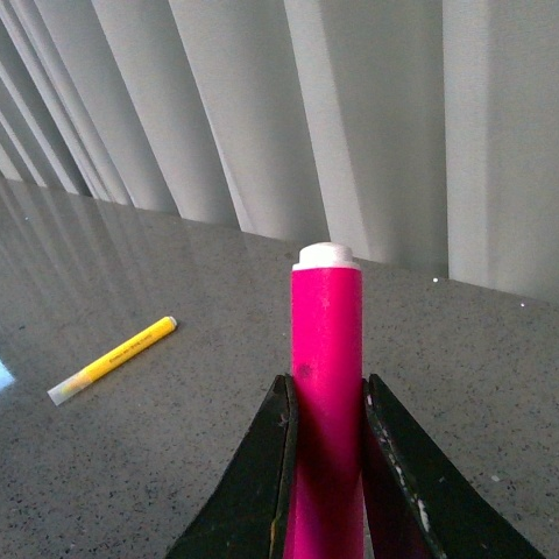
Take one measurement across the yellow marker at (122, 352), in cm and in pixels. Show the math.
True size ≈ 13.8 cm
Opposite edges: (51, 399), (175, 319)
Apparent size = √((175 - 51)² + (399 - 319)²) = 148 px
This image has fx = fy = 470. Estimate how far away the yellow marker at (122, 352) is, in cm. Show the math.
Distance from the camera = focal length · true size / apparent size = 470 · 13.8 / 148 = 43.8 cm
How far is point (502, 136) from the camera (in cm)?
34.2
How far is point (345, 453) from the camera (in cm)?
8.7
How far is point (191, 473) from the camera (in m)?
0.333
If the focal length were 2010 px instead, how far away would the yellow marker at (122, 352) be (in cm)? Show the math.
Distance from the camera = focal length · true size / apparent size = 2010 · 13.8 / 148 = 187.4 cm
